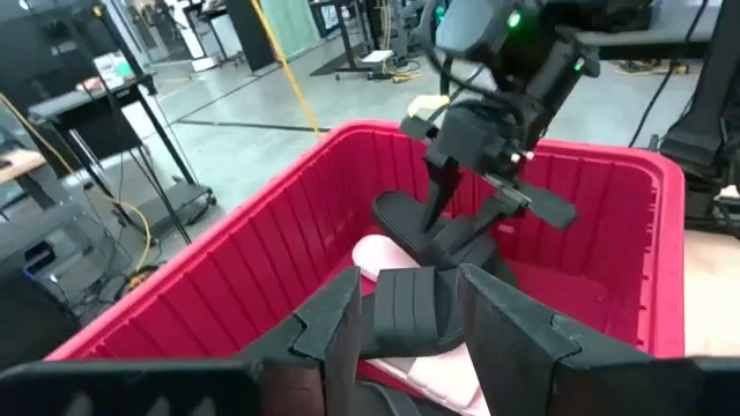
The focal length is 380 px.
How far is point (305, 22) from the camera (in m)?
5.72
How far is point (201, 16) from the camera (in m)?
5.57
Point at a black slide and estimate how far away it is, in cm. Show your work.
Position in the image: (409, 317)
Opposite edges: (407, 269), (411, 356)
Size in the image = √((411 − 407)² + (356 − 269)²) = 87 px
Physical size ≈ 9.7 cm
Depth = focal length × physical size ÷ size in the image = 380 × 9.7 ÷ 87 = 42.4 cm
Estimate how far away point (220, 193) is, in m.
2.94
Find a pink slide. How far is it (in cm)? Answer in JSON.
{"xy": [441, 374], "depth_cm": 40.9}
